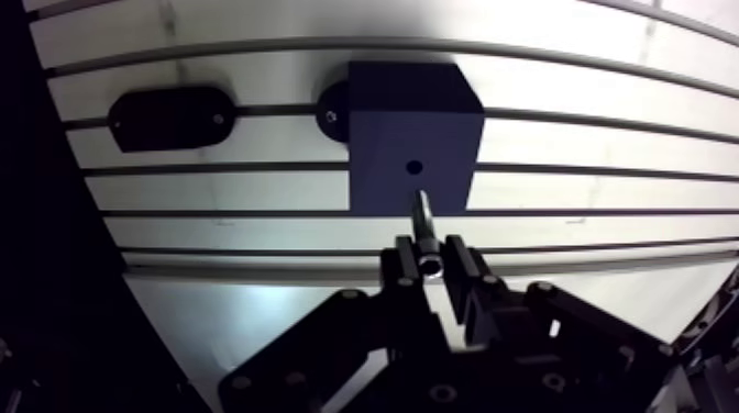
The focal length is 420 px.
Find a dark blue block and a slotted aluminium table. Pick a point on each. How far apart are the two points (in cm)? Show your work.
Dark blue block: pixel (415, 137), depth ≈ 22.8 cm
Slotted aluminium table: pixel (616, 154), depth ≈ 31.6 cm
Difference across the image ≈ 19.7 cm
Depth difference = 31.6 - 22.8 = 8.8 cm
Straight-line distance = sqrt(difference across the image^2 + depth difference^2) = sqrt(19.7^2 + 8.8^2) = 21.6 cm
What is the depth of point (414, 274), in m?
0.143
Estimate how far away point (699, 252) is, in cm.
41.1
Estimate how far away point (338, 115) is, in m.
0.284
